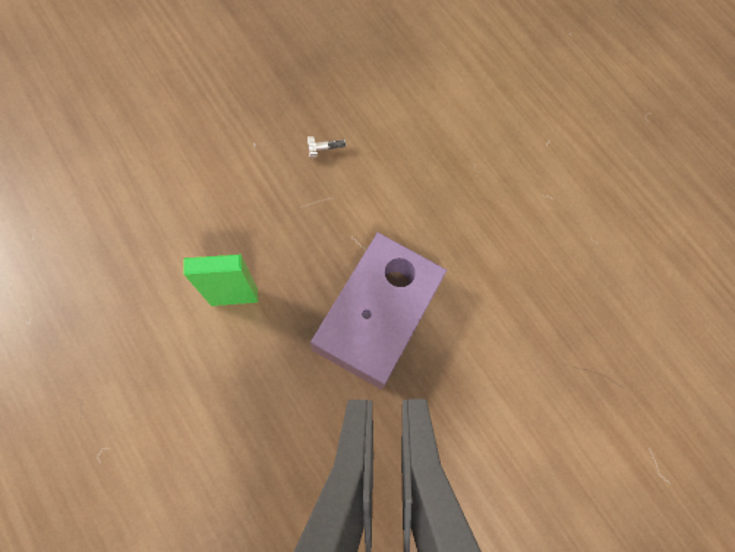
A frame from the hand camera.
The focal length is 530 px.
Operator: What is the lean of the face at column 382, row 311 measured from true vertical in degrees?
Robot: 90°
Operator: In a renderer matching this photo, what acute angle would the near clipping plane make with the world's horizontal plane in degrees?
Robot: 18°
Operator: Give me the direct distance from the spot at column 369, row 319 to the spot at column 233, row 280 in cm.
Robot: 7 cm
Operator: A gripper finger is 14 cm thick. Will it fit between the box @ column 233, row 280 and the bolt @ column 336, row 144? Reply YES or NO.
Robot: NO
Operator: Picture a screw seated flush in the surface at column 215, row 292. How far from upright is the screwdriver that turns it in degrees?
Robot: 90°
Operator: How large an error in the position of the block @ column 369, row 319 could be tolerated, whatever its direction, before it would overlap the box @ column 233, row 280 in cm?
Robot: 4 cm
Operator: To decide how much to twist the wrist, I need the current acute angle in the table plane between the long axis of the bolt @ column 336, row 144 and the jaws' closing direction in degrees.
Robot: 12°
